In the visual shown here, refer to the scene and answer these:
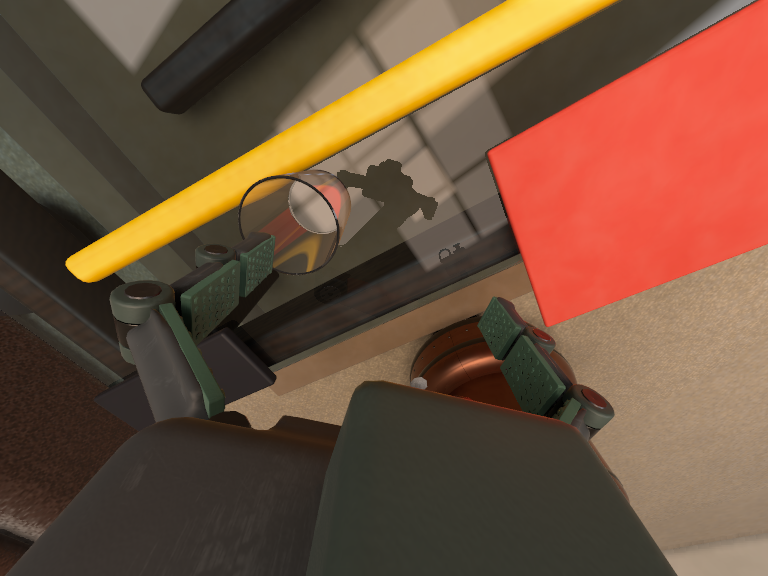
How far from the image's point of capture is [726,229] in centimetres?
29.6

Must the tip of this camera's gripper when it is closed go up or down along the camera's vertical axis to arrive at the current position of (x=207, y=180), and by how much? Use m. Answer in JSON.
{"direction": "up", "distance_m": 0.102}

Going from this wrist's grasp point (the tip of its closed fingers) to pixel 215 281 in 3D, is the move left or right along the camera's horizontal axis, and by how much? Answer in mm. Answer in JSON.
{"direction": "left", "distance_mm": 66}

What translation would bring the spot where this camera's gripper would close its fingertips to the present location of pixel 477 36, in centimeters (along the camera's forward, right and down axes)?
(3.8, 7.2, -19.2)

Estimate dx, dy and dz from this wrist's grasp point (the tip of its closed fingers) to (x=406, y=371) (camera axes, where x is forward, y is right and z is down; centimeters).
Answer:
(85.9, 8.5, 31.9)

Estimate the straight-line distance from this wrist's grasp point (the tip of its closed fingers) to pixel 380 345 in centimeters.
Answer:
80.5

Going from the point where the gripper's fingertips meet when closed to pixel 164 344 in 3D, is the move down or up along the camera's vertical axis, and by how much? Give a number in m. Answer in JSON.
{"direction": "down", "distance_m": 0.019}

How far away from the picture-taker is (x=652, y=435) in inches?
46.59

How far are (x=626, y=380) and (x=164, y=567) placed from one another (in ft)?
4.653

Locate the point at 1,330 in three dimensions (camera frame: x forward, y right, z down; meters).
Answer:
(0.852, -1.199, 0.133)

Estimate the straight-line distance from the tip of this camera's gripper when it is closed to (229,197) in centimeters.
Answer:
20.2

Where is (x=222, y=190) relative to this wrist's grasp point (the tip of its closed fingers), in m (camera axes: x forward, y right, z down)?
(0.094, -0.158, -0.093)

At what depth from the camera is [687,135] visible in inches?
10.06

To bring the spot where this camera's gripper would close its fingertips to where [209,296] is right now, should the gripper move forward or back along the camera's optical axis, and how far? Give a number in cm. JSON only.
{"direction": "back", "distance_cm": 6.7}

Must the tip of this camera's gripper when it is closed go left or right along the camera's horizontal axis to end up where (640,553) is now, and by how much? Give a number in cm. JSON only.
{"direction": "right", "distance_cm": 2.3}

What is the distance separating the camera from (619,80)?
0.238 meters

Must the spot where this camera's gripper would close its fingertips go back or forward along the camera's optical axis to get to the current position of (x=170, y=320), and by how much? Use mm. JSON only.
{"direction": "back", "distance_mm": 90}

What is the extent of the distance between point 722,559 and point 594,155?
2.774 m

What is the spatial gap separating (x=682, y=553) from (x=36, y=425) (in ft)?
10.597

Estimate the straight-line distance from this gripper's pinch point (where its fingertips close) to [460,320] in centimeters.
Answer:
77.6
